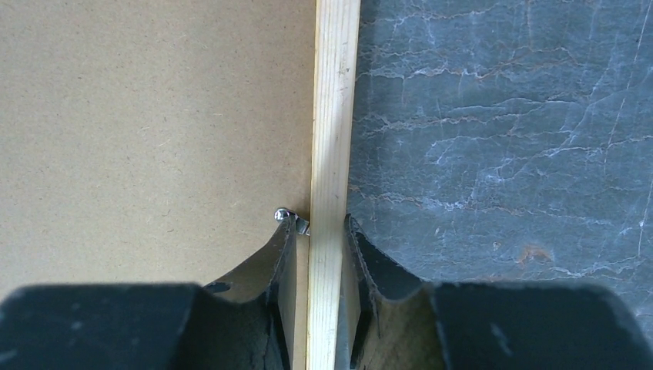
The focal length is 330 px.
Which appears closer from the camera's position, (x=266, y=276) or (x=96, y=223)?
(x=266, y=276)

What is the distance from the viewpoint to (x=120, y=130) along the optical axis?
5.37 inches

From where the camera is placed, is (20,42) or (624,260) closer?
(20,42)

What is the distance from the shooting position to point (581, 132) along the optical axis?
15.0cm

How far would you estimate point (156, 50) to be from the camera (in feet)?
0.412

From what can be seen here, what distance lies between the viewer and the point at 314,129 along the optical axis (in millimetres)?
129

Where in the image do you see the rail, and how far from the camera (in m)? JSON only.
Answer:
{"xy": [333, 101], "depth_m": 0.124}

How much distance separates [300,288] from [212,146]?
3.10 inches

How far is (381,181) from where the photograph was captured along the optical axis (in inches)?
6.18

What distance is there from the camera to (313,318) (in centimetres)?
16.4

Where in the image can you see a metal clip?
(281, 213)

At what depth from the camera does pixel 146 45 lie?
0.125 metres

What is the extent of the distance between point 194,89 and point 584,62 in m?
0.162

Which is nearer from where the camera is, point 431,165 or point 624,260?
point 431,165

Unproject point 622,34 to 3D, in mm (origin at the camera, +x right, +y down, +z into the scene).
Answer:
(121, -62, 135)

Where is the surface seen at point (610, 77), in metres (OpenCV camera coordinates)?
(0.122, -0.046, 0.141)

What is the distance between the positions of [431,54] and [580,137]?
0.080 metres

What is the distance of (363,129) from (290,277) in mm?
82

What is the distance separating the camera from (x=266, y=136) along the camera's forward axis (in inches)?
5.45
